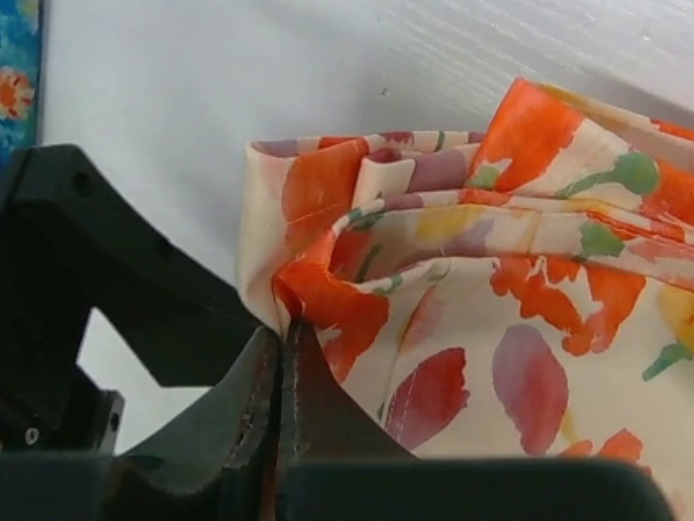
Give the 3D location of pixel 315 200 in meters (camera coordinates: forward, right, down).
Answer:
(0.144, -0.007, -0.013)

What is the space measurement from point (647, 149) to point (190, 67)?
167 mm

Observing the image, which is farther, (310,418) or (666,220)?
(666,220)

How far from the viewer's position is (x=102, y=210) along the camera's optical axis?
168 mm

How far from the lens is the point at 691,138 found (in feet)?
0.52

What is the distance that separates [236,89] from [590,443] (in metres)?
0.17

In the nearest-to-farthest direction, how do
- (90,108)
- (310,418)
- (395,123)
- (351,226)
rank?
1. (310,418)
2. (351,226)
3. (395,123)
4. (90,108)

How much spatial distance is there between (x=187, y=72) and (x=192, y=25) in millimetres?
18

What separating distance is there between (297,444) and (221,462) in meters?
0.01

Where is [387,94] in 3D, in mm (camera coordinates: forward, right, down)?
(208, 13, -53)

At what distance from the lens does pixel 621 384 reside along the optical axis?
0.17 meters

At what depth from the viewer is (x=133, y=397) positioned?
35.3 cm

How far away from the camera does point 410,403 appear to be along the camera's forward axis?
16.1 cm

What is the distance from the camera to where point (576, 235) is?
16.0cm

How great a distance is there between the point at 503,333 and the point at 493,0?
9.2 centimetres

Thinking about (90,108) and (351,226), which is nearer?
(351,226)

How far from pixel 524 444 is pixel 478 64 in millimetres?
106

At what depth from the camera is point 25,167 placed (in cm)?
16.1

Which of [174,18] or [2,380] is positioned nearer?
[2,380]

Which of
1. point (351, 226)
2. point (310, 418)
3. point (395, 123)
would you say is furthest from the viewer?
point (395, 123)

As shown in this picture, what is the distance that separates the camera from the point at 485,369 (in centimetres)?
16.4

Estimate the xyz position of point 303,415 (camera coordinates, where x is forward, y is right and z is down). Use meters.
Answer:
(0.091, -0.006, 0.022)

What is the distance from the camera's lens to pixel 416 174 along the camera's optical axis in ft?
0.51
